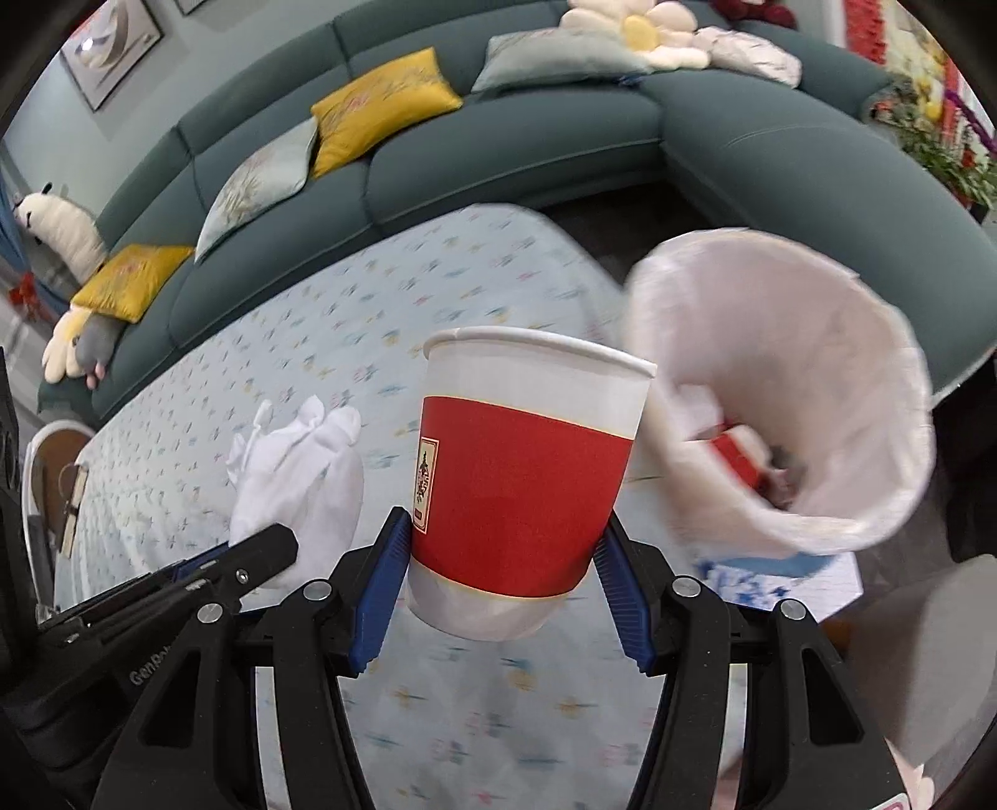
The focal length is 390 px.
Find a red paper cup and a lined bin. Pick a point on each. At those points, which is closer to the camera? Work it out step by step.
Red paper cup: at (524, 474), depth ≈ 9.0 cm
Lined bin: at (779, 399), depth ≈ 34.7 cm
Compare the depths: 9.0 < 34.7
Closer to the camera: red paper cup
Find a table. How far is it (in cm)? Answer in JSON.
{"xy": [312, 324], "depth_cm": 37.8}
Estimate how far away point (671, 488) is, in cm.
20.3
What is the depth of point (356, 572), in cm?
8.4
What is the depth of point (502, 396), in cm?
9.1
